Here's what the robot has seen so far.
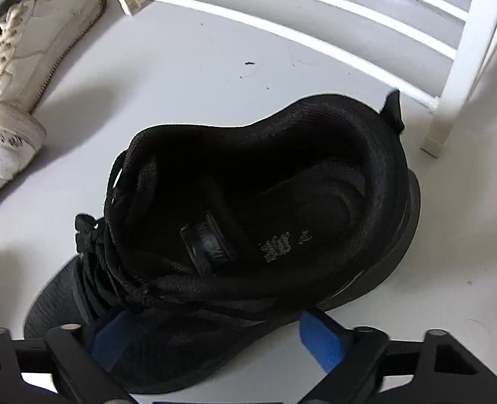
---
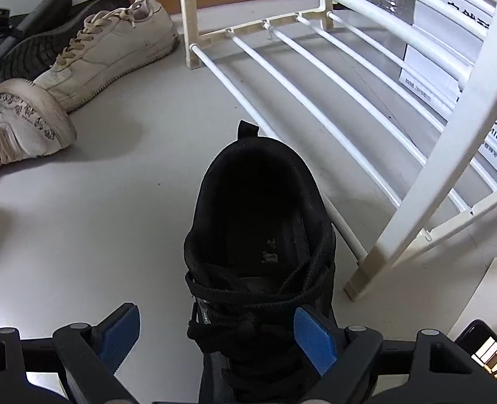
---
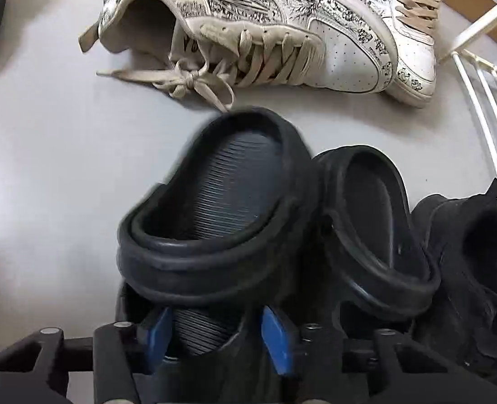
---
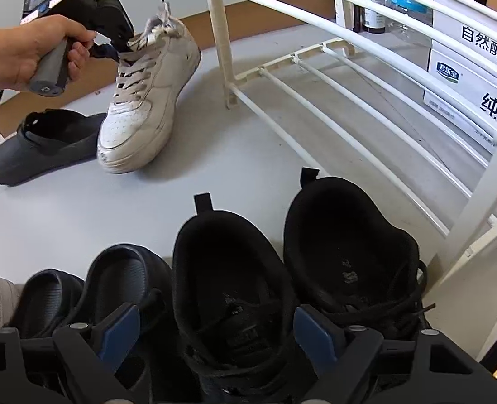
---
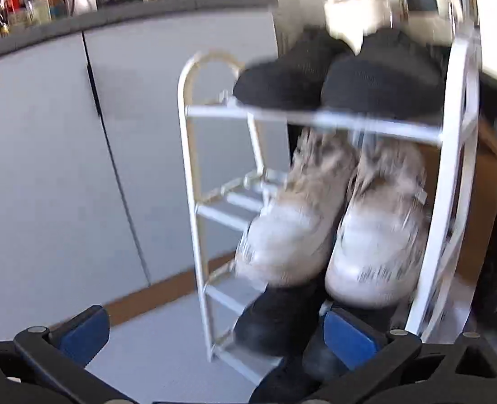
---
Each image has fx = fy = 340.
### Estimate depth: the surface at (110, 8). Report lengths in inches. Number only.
22.8

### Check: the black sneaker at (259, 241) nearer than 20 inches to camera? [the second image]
yes

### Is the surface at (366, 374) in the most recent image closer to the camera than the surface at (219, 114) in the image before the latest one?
yes

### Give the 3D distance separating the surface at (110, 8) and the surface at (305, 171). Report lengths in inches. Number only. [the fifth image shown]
21.2

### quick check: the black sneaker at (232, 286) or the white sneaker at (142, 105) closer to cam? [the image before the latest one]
black sneaker

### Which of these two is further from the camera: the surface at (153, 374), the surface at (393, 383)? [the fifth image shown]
surface at (153, 374)

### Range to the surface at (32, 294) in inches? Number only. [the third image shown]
8.9

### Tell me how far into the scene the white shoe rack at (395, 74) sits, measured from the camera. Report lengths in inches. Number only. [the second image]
17.9

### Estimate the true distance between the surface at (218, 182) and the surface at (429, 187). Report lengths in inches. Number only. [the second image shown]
5.5

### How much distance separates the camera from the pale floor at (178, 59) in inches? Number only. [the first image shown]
12.7

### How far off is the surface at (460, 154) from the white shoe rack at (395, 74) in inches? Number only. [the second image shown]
15.2

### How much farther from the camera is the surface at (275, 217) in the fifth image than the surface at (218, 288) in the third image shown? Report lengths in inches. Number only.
10.2

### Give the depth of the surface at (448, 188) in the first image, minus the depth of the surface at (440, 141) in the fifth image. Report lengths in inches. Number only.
-2.0

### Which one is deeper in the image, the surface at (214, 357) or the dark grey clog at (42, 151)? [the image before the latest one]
dark grey clog at (42, 151)

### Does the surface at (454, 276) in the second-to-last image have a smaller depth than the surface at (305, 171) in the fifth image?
yes

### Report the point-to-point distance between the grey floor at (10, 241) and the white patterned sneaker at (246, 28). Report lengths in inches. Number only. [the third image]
10.4

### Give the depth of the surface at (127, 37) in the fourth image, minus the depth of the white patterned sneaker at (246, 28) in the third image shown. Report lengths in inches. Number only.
5.9

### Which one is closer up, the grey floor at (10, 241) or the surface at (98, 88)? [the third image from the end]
grey floor at (10, 241)

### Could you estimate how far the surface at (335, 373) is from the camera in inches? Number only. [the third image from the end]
2.7

